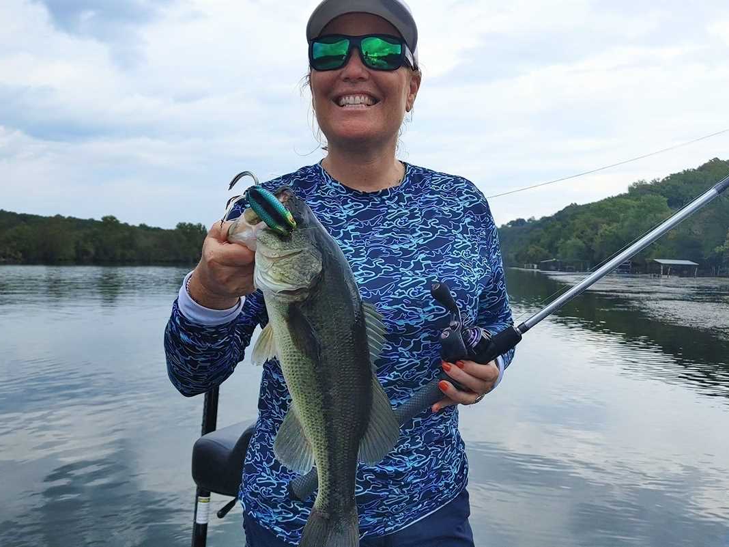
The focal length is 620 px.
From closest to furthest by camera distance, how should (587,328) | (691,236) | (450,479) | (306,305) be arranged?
(306,305) < (450,479) < (587,328) < (691,236)

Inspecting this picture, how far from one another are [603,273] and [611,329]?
30.5m

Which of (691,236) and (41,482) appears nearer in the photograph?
(41,482)

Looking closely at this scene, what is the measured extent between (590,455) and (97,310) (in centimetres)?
3369

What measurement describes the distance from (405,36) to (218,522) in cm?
810

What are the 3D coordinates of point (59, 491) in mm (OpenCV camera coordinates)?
(-5145, 3676, 10359)

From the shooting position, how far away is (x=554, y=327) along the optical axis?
33.2m

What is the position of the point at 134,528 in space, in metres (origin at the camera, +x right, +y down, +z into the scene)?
(-3.39, 3.76, 9.10)

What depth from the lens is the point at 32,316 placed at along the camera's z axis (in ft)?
111

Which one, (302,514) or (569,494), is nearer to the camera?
(302,514)

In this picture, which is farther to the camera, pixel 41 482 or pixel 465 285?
pixel 41 482

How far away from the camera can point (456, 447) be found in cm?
256

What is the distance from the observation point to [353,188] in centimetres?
263

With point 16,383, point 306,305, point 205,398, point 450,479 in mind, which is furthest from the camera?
point 16,383

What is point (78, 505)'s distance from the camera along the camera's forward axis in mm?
9830

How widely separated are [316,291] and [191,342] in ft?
1.70

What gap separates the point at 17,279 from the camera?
217ft

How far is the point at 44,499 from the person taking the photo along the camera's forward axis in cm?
992

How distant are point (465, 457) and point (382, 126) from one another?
147 centimetres

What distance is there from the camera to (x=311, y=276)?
197 centimetres

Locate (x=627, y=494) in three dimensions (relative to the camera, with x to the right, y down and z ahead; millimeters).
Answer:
(4546, 3813, 10938)

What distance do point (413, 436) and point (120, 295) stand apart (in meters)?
51.4

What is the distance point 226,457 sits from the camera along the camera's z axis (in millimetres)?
3457
